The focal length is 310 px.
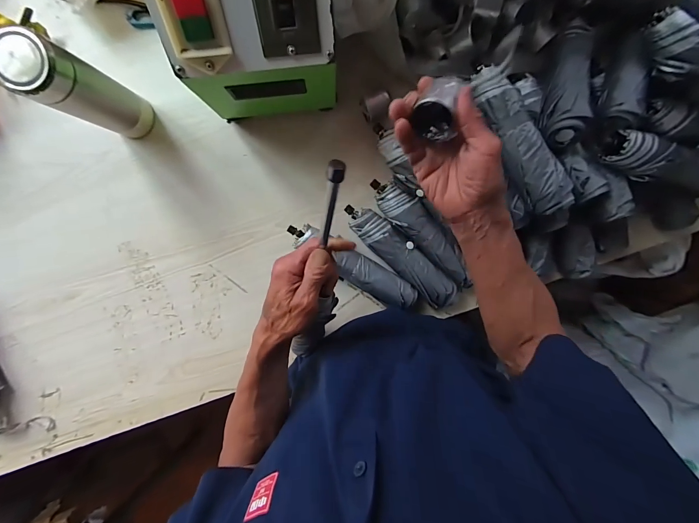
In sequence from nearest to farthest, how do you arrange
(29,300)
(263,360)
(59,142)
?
1. (263,360)
2. (59,142)
3. (29,300)

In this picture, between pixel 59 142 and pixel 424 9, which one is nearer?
pixel 424 9

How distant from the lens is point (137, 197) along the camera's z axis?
0.512 m

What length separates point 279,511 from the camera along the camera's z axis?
239mm

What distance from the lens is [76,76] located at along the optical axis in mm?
339

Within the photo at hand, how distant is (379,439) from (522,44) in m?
0.577

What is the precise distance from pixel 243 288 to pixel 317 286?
26.5 cm

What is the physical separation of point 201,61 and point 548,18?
47.0cm

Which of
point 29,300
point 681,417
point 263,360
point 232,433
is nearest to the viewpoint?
point 263,360

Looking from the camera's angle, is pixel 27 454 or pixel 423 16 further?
pixel 27 454

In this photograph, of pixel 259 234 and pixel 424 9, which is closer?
pixel 424 9

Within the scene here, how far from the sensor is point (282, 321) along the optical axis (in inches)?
12.81

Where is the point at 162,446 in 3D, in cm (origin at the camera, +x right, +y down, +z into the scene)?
(-75.2, 74.5, 126.2)

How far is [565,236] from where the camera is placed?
0.492m

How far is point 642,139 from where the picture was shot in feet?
1.273

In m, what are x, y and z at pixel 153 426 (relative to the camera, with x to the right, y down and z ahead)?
(-0.784, 0.663, 1.258)

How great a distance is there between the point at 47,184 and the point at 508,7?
2.411ft

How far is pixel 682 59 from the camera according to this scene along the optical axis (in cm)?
39.1

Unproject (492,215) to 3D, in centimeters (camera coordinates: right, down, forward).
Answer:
(14.5, -4.6, 32.0)

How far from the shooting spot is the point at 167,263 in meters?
0.526

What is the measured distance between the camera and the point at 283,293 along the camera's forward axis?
1.047 ft

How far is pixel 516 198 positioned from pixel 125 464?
152.9 centimetres

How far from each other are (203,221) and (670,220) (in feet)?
2.470
